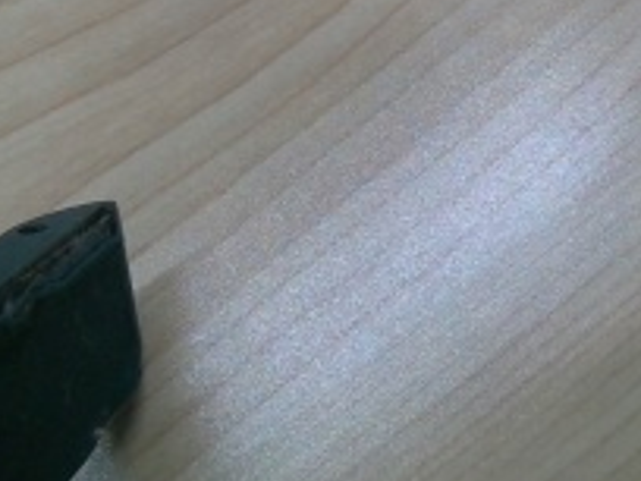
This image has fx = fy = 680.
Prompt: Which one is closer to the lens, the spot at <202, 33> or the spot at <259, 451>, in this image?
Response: The spot at <259, 451>

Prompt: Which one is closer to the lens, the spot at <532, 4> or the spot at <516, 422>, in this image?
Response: The spot at <516, 422>

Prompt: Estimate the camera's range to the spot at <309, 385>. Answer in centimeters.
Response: Approx. 9.7 cm

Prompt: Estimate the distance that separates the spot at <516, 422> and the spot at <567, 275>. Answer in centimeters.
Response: Approx. 2.3 cm

